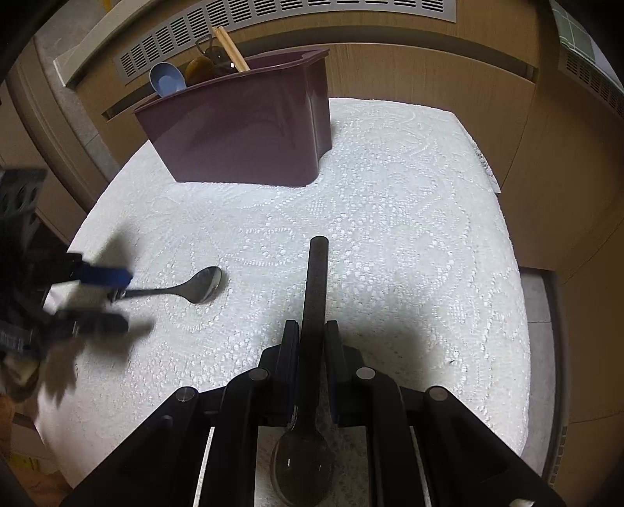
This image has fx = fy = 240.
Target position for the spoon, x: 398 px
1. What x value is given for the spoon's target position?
The spoon's target x position is given as 398 px.
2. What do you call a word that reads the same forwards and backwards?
A palindrome
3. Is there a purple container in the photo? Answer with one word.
Yes
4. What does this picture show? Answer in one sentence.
A black gripper holds a dark spoon over a surface covered with a white lacy cloth, with another spoon and a purple container of utensils nearby.
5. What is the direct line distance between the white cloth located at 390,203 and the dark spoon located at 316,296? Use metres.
0.094 metres
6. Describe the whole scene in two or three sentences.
A white patterned cloth covers a surface with a purple container of utensils at the back and a metal spoon lying on the left. A black gripper in the foreground holds a dark spoon, and part of another dark device with a blue piece shows at the left edge. Wood-toned panels and a pale vent stand behind.
